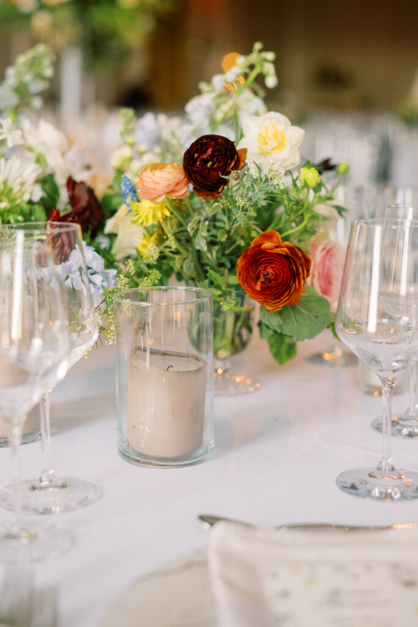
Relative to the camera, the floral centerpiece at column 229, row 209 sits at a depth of 108.8 cm.
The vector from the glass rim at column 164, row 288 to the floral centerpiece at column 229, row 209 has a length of 14.4 cm.
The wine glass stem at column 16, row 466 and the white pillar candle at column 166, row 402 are 17.2 cm apart.
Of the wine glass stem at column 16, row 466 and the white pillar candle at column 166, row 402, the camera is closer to the wine glass stem.
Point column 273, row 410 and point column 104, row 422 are 16.7 cm apart.
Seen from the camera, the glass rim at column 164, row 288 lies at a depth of 98.3 cm.
